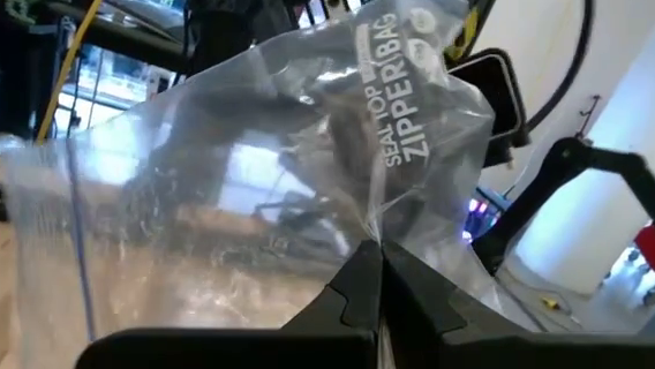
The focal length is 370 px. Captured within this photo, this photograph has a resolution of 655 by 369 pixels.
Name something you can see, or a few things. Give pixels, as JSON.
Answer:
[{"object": "clear zipper bag", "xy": [253, 179]}]

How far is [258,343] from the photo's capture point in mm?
34

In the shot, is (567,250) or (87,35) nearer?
(87,35)

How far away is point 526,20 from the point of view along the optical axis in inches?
98.81

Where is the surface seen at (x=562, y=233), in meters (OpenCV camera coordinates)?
(1.948, 0.407, 3.017)

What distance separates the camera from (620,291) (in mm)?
2963

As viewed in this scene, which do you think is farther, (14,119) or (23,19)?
(14,119)

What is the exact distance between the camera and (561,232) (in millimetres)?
3024

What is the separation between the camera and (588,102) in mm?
2736

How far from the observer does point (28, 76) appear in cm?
177.8

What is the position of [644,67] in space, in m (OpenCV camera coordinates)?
(2.184, -0.808, 2.508)

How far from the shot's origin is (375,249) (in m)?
0.095

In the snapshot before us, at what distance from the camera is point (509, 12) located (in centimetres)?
251.5

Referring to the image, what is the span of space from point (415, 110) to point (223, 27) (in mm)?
369

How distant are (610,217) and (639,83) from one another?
997 millimetres

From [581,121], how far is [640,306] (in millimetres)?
1519

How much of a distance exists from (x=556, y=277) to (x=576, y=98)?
147.3 centimetres

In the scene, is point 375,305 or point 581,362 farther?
point 375,305
